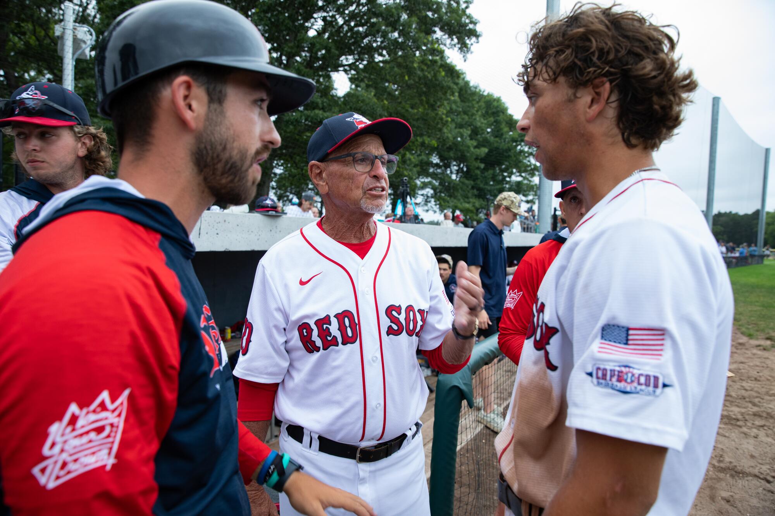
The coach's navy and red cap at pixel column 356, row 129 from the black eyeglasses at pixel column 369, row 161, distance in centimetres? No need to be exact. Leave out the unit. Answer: 8
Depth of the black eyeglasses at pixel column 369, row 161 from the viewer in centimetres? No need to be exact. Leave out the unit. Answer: 120
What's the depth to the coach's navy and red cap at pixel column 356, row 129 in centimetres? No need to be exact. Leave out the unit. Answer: 117
